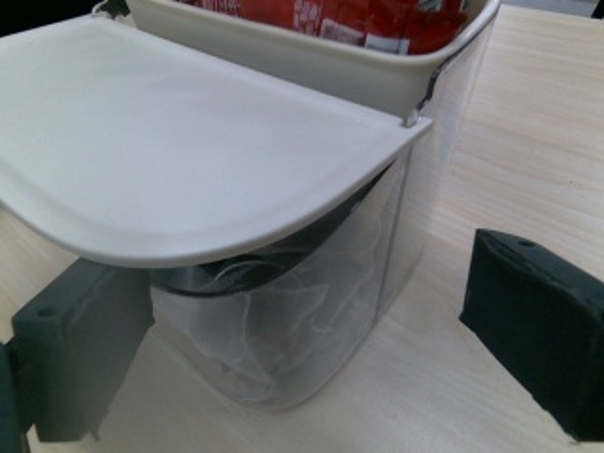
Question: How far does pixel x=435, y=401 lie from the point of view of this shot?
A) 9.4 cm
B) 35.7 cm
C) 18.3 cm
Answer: C) 18.3 cm

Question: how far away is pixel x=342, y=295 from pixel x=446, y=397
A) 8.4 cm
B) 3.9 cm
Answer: A) 8.4 cm

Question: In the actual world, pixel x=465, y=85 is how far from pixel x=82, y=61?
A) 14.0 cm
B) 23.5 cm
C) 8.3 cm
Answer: A) 14.0 cm

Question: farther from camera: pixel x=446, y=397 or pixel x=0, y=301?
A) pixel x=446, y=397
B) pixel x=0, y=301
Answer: B) pixel x=0, y=301

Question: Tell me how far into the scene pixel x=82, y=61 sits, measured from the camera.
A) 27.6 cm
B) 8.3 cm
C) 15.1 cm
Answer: C) 15.1 cm

